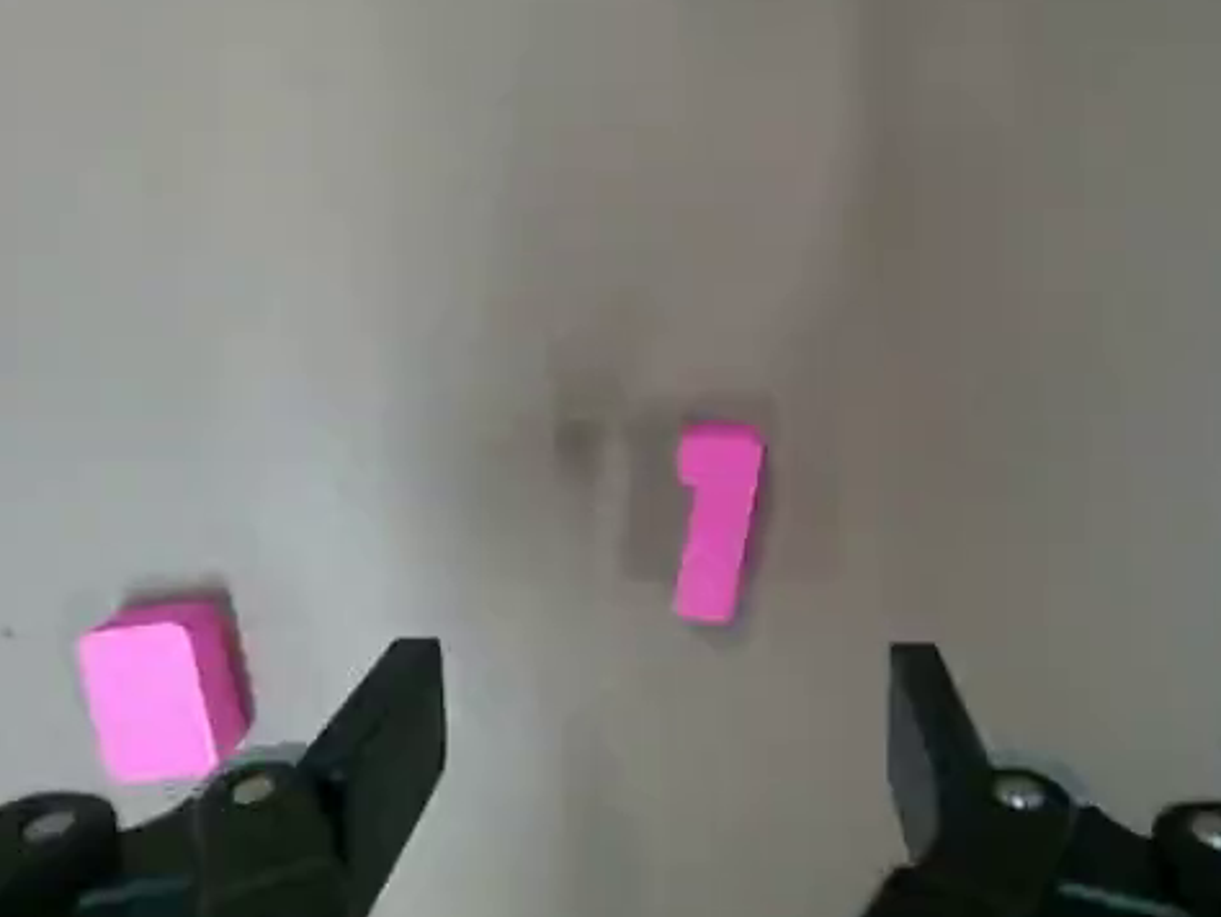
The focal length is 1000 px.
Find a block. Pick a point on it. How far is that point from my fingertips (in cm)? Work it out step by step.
Where the fingertips would meet: at (670, 676), depth ~ 15.6 cm
Block: at (158, 691), depth ~ 19.7 cm
Ahead = object depth - fingertip depth = 19.7 - 15.6 = 4.1 cm
Right of the fingertips ~ -10.4 cm
Down from the fingertips ~ 1.7 cm
Total distance = sqrt(ahead**2 + right**2 + down**2) = sqrt(4.1**2 + (-10.4)**2 + 1.7**2) = 11.3 cm
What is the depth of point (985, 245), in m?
0.191
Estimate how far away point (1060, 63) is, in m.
0.185
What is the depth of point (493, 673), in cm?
20.7
